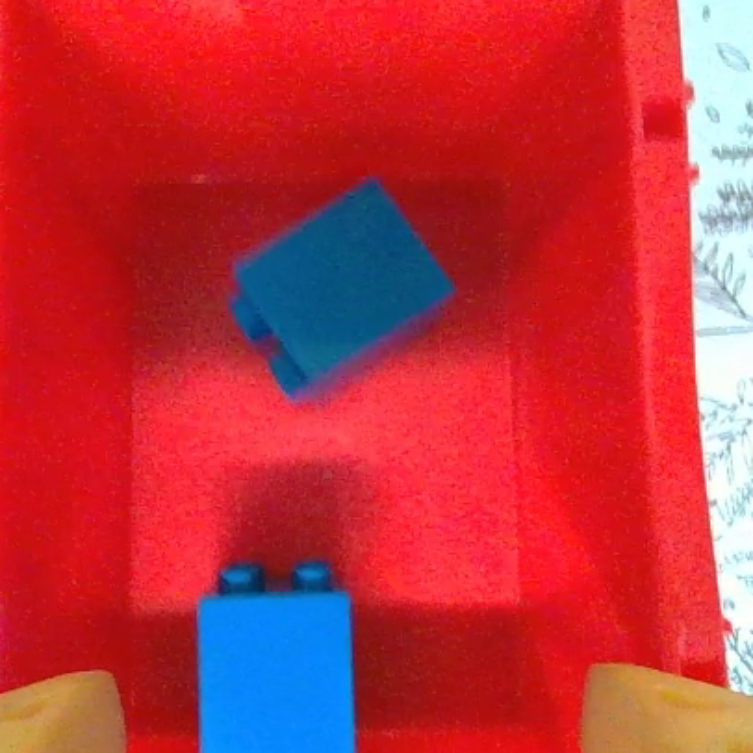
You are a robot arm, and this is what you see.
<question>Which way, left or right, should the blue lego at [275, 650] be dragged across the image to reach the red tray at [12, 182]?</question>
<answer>Left</answer>
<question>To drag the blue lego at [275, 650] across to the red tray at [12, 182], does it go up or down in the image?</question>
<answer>Up</answer>
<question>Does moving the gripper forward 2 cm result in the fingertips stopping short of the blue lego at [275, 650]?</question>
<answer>Yes</answer>
